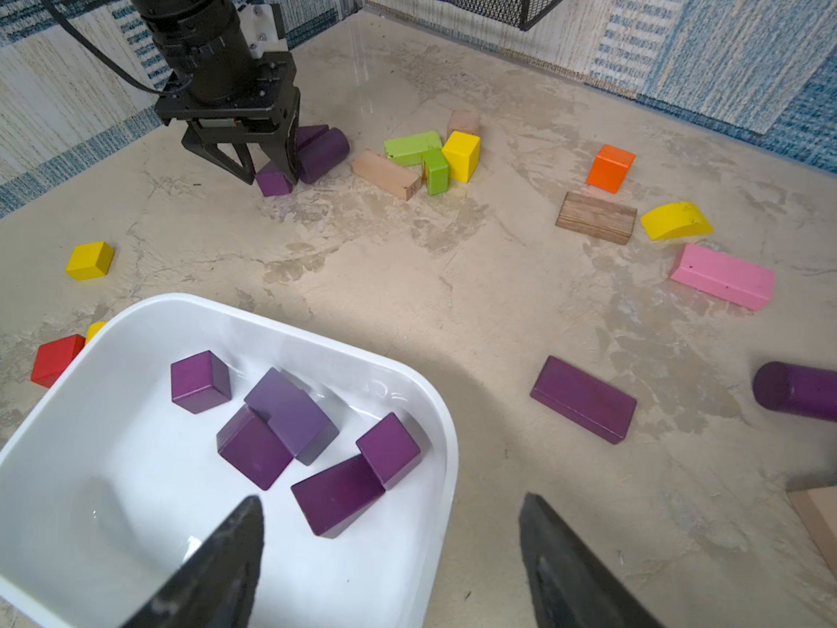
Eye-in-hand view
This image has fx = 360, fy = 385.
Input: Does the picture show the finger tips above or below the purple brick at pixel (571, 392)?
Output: In the picture, the finger tips are below the purple brick at pixel (571, 392).
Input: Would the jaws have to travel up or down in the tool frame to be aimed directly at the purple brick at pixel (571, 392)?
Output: For pointing at the purple brick at pixel (571, 392), the required vertical shift in the end effector's frame is down.
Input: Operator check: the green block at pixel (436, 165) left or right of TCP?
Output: From what I can see, right.
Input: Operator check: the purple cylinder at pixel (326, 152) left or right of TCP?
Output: From what I can see, left.
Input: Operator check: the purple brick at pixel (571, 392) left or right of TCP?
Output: From what I can see, right.
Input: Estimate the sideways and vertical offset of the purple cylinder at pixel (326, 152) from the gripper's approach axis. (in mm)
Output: Move 73 mm to the left and 64 mm up.
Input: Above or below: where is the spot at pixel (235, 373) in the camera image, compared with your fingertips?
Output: In the camera image, the spot at pixel (235, 373) is above the fingertips.
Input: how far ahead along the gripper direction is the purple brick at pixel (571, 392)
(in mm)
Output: Still 135 mm.
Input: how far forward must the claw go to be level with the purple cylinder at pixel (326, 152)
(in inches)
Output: It's 13.6 in.
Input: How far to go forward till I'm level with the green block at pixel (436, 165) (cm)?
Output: Roughly 30.7 cm ahead of the tips.
